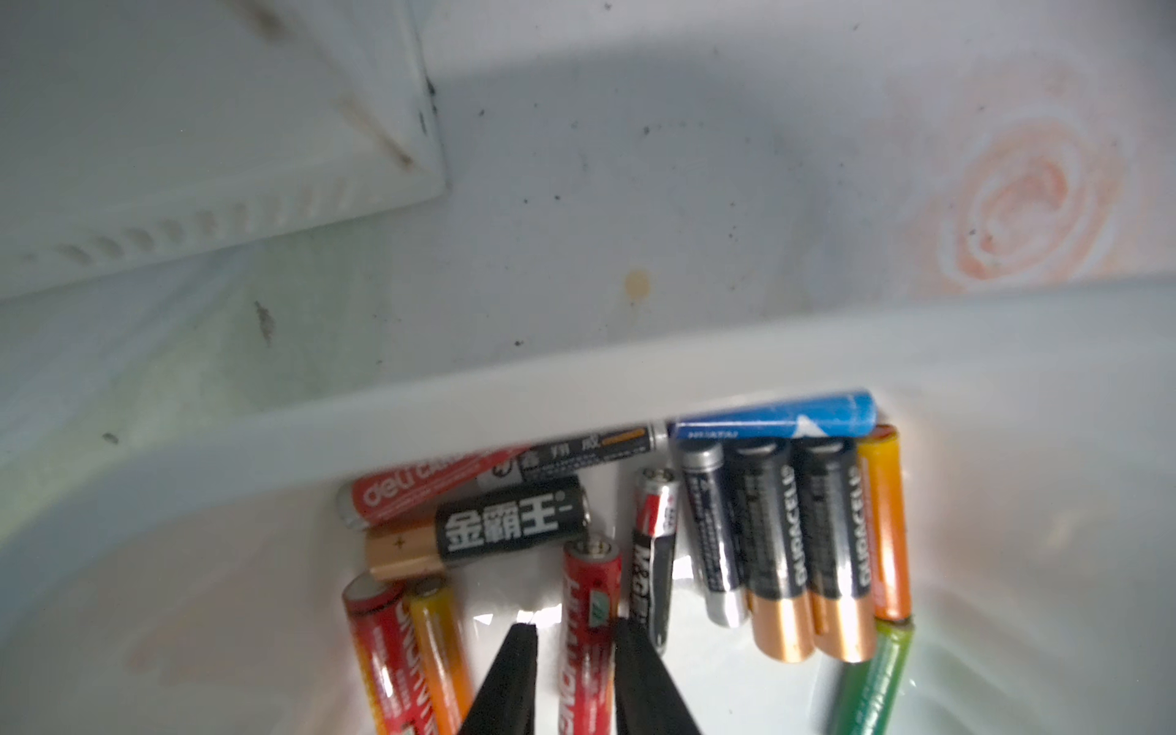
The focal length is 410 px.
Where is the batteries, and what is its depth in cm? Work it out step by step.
Pixel: (770, 541)
Opposite edges: (753, 439), (790, 663)
Apparent size = sqrt((790 - 753)^2 + (663 - 439)^2) = 227 px
Physical size ≈ 5.0 cm
Depth = focal length * physical size / apparent size = 410 * 5.0 / 227 = 9.0 cm
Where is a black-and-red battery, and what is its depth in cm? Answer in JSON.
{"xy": [656, 559], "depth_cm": 9.2}
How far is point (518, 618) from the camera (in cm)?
10.1
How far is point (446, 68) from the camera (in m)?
0.08
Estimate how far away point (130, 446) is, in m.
0.10
